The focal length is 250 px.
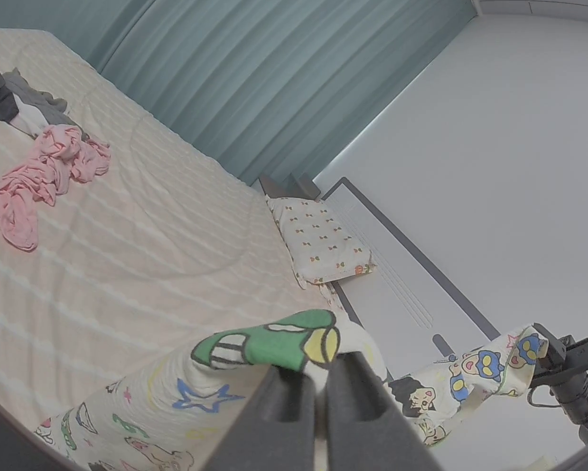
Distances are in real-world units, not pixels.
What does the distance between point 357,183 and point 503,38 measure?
5.376 feet

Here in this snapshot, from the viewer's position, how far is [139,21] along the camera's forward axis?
0.957 meters

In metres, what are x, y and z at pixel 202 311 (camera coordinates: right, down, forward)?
(-0.211, 0.179, 0.556)

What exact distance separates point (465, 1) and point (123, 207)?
280.5 cm

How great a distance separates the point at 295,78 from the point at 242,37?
433mm

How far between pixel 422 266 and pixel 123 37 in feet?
6.610

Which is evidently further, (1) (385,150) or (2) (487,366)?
(1) (385,150)

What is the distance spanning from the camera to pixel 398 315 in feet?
3.280

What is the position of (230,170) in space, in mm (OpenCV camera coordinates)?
(-460, -456, 1709)

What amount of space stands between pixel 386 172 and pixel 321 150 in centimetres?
60.1

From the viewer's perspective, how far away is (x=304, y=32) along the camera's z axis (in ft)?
4.075

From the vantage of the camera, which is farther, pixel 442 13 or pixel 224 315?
pixel 442 13

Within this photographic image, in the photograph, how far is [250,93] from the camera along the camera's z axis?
4.646 ft

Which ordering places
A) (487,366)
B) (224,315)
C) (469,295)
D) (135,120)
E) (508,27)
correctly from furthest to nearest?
(508,27) → (135,120) → (469,295) → (224,315) → (487,366)

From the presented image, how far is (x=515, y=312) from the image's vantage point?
26.52 inches

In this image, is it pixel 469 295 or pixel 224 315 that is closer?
pixel 224 315

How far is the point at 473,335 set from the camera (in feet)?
2.437

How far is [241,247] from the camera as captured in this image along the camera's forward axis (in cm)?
91.8

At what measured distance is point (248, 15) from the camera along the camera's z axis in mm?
1104

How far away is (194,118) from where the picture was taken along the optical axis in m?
1.414

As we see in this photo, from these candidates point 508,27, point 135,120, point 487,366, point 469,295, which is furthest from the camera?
point 508,27

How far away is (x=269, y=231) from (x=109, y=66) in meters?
1.382

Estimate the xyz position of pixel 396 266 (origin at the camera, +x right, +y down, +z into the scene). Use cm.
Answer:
(48.0, 15.4, 110.8)
